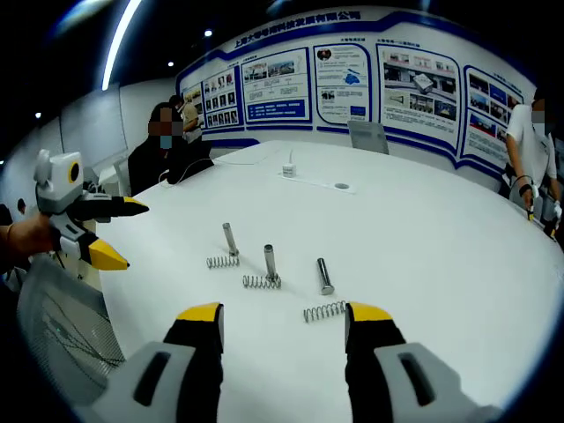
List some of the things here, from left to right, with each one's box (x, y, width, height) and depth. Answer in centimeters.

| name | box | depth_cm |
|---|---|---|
| metal spring | [206, 256, 34, 13] | 28.1 |
| metal pin | [223, 223, 16, 33] | 28.9 |
| metal spring | [242, 275, 39, 14] | 24.4 |
| metal pin | [264, 244, 14, 36] | 21.9 |
| metal spring | [303, 301, 43, 22] | 19.9 |
| metal pin | [317, 258, 17, 37] | 21.5 |
| gray mesh chair | [347, 121, 42, 33] | 127.8 |

